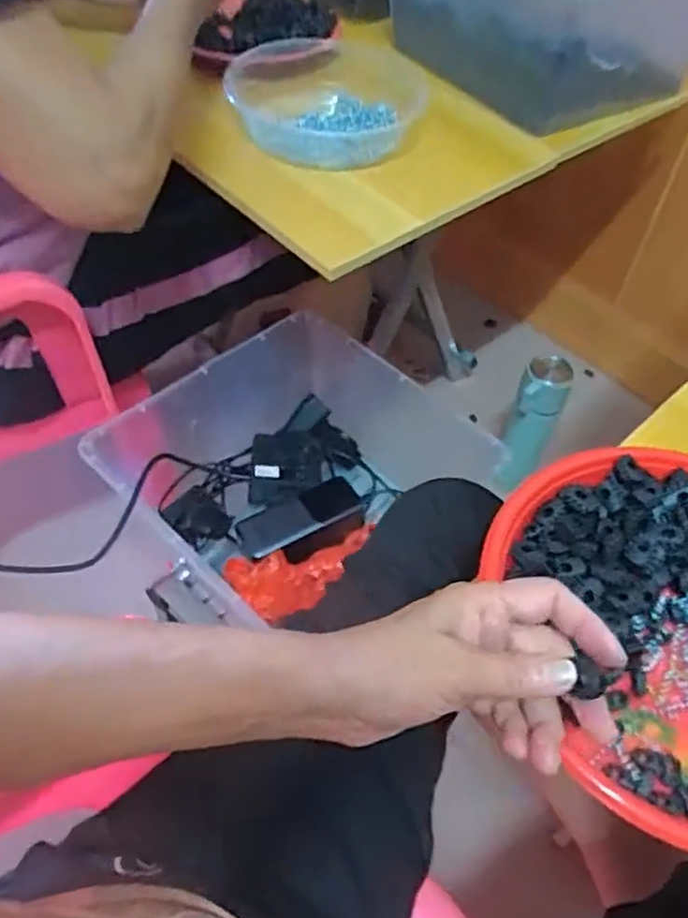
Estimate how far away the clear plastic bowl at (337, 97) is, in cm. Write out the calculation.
Edges: (225, 97), (428, 97)
True size: about 20.3 cm
Size in the image = 428 - 225 = 203 px
Focal length: about 710 px
Depth = focal length * true size / size in the image = 710 * 20.3 / 203 = 71.0 cm
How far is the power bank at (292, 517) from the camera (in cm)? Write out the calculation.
Edges: (241, 553), (361, 498)
True size: about 13.8 cm
Size in the image = sqrt((361 - 241)^2 + (553 - 498)^2) = 132 px
Depth = focal length * true size / size in the image = 710 * 13.8 / 132 = 74.2 cm
